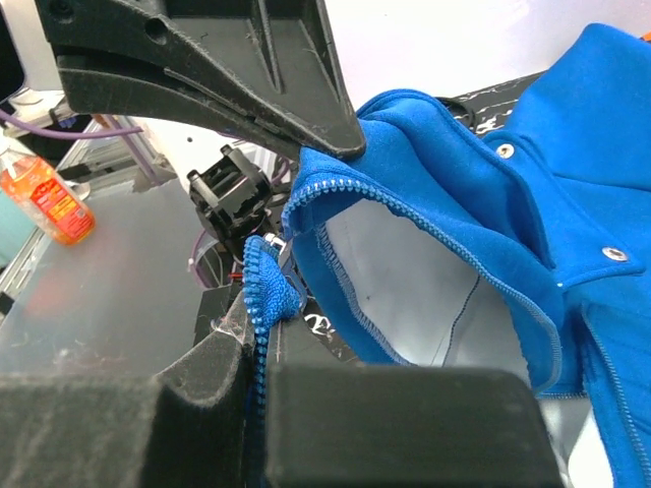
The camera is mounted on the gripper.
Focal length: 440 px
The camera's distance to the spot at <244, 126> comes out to 159 mm.
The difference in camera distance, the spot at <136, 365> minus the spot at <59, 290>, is -164 mm.
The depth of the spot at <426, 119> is 165 mm.
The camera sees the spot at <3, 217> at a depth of 1992 mm.
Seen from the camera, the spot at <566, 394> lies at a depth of 319 mm.
